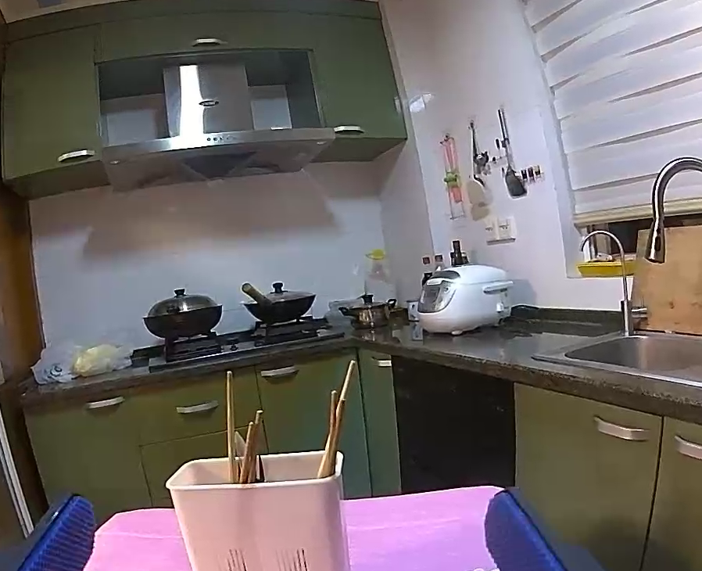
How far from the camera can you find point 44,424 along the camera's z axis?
4.518 ft

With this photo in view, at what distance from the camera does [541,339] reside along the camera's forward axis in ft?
4.247

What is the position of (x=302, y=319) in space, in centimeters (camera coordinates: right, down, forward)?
(-20.9, 14.5, 205.7)

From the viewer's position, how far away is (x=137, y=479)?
59.13 inches

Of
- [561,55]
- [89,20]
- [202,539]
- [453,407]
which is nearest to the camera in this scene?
[202,539]

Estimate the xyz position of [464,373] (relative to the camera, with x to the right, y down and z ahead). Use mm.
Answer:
(298, 219, 1212)

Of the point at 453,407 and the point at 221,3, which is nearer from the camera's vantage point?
the point at 453,407

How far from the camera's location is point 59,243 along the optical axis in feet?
6.291

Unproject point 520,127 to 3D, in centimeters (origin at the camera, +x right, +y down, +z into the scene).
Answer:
(63.8, -60.1, 166.3)

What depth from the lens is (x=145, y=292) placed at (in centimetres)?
204.9

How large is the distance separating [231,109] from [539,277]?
141.8cm

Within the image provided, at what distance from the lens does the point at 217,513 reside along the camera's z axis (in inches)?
13.59

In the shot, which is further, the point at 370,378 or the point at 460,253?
the point at 460,253

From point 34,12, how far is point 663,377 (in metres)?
2.485

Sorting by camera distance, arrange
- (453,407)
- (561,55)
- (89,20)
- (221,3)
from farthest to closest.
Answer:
(221,3) > (89,20) > (561,55) > (453,407)

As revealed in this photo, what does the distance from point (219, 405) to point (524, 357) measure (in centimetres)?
107.2

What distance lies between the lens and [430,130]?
213.1cm

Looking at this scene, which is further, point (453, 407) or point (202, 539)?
point (453, 407)

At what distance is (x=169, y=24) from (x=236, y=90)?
1.439 ft

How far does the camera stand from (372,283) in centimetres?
245.7

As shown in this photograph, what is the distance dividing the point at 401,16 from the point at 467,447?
6.555 feet

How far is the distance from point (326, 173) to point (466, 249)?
2.792 ft

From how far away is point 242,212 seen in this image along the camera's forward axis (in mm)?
2261
